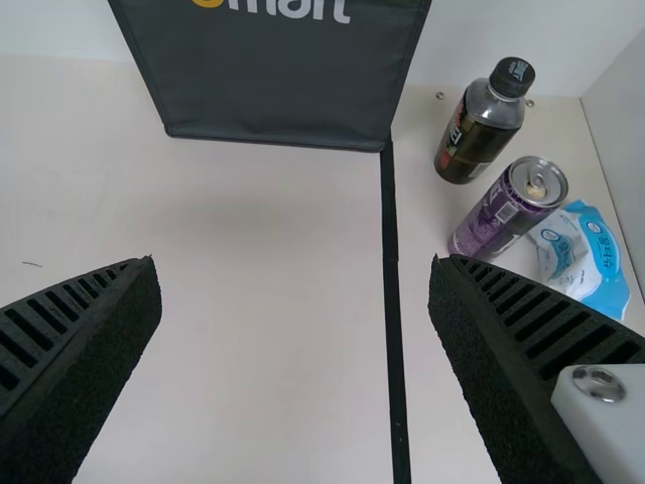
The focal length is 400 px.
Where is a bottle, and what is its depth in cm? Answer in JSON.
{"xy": [482, 125], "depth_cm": 43.0}
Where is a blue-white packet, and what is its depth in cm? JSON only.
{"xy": [586, 256], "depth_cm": 41.5}
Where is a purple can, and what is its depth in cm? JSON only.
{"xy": [503, 212], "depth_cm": 37.0}
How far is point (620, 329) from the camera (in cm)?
7.4
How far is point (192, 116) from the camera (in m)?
0.51
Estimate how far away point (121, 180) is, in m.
0.50
